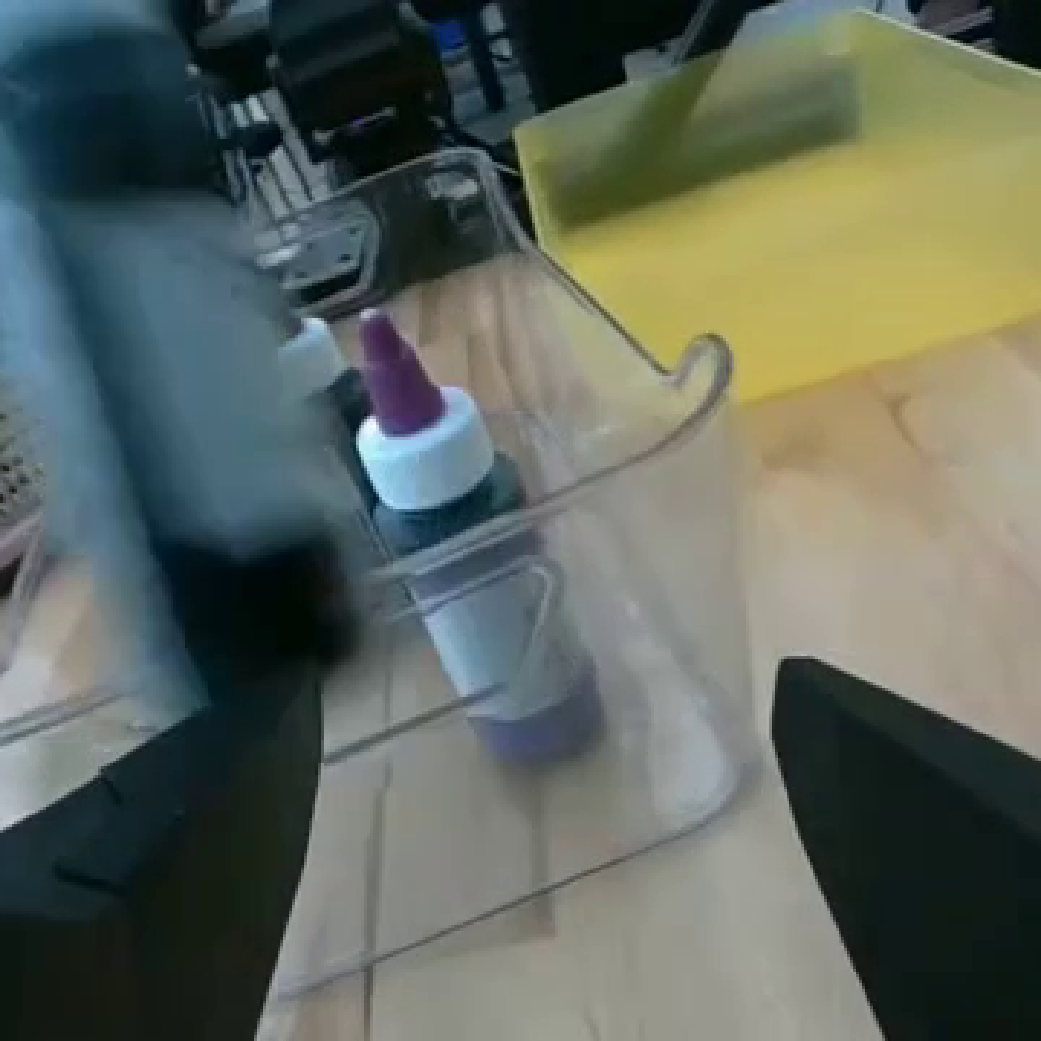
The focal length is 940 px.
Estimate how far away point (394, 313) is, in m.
0.53
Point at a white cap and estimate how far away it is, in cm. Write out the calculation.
Location: (426, 464)
Edge pixels: (371, 477), (486, 428)
Apparent size = sqrt((486 - 371)^2 + (477 - 428)^2) = 125 px
True size: about 2.6 cm
Depth = focal length * true size / apparent size = 940 * 2.6 / 125 = 19.6 cm
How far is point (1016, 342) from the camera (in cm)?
31.6
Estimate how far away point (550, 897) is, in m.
0.21
